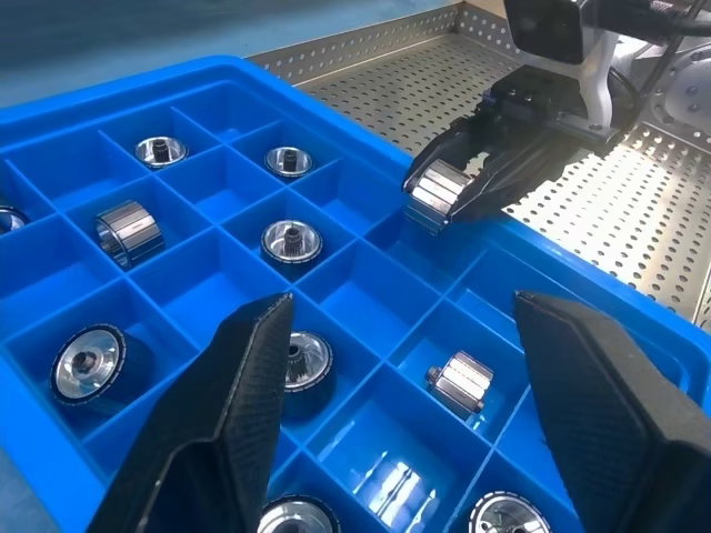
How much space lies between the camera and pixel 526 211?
0.365 m

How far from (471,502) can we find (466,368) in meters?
0.054

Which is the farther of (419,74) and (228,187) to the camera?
(419,74)

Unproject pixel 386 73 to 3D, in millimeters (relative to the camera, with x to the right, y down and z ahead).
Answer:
(35, -224, 494)

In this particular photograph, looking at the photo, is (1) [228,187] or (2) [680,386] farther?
(1) [228,187]

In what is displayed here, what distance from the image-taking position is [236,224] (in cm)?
23.7

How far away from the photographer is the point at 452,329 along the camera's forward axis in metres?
0.223

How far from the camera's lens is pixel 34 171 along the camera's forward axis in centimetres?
23.9

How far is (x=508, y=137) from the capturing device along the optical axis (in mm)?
235

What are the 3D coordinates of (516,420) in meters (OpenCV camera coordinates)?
(0.076, 0.072, 0.207)

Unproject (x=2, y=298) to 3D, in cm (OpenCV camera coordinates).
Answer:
(-17.0, 1.3, 20.8)

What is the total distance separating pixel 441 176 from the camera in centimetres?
21.4

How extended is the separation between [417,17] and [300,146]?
34.7 centimetres

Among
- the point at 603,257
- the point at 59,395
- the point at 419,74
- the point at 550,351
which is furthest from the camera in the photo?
the point at 419,74

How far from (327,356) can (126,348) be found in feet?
0.277

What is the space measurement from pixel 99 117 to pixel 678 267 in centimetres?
42.5

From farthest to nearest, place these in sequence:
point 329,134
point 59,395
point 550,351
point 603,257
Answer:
point 603,257 > point 329,134 > point 59,395 > point 550,351

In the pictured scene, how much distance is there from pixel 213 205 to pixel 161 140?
0.054 meters

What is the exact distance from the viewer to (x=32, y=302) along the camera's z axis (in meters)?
0.211

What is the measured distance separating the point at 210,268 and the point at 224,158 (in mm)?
81

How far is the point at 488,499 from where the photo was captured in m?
0.166

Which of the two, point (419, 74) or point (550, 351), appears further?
point (419, 74)

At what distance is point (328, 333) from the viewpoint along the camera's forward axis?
207 mm
